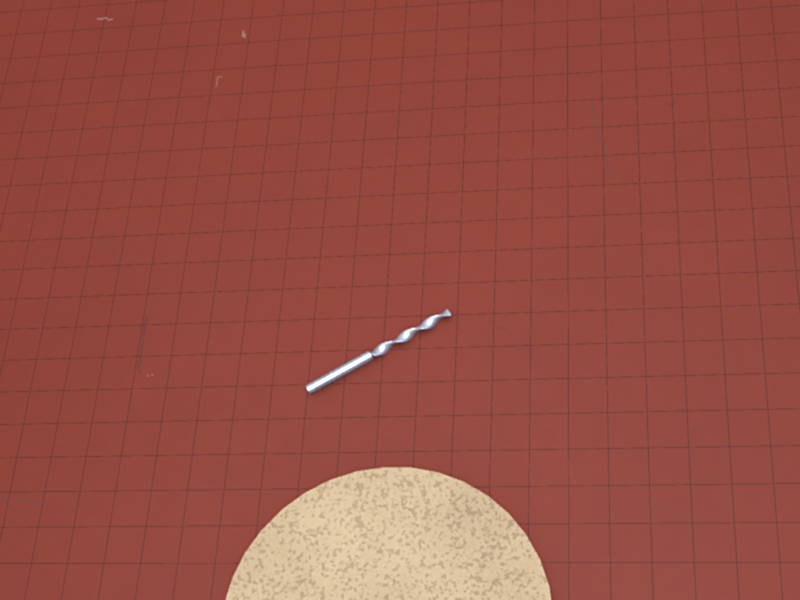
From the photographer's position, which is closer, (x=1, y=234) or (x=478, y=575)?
(x=478, y=575)

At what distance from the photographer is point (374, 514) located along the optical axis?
0.424 meters

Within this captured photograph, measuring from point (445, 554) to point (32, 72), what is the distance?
0.842 ft

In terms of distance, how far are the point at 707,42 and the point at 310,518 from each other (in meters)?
0.217

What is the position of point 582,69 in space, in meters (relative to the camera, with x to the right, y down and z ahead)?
(0.064, -0.081, 0.497)

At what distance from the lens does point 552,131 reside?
1.594 feet

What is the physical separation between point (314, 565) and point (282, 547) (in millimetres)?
12

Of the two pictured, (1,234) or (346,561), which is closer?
(346,561)

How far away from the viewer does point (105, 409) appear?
0.462m

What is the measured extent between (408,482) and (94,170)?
6.87 inches

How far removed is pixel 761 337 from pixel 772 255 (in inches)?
1.17

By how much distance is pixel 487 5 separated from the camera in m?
0.518

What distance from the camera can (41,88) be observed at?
0.535 meters

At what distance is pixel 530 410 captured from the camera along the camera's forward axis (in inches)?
17.18

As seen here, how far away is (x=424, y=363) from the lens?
450 mm

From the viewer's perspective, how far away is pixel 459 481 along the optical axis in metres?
0.424

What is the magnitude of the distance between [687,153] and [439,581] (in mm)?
168

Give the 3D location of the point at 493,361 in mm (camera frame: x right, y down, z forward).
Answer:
(30, 19, 447)

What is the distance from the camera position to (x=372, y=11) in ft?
1.726

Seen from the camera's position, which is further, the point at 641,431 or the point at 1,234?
the point at 1,234

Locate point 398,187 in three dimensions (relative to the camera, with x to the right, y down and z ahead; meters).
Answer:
(-0.001, -0.039, 0.485)
